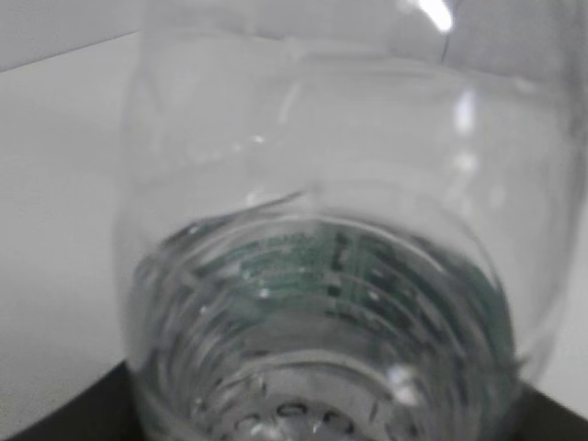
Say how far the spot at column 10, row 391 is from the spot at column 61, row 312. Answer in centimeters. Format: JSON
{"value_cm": 3.5}

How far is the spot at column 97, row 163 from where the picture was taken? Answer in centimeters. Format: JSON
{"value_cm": 27.3}

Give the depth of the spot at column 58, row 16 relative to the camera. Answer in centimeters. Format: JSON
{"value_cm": 37.8}

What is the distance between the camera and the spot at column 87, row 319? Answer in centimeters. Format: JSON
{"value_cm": 17.8}

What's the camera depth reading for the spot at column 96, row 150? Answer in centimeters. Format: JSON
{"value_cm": 28.6}

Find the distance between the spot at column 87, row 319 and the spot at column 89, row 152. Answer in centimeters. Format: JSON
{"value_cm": 14.0}

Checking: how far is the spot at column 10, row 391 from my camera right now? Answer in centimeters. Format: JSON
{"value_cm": 15.0}

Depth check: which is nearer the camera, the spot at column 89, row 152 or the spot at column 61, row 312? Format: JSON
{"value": "spot at column 61, row 312"}

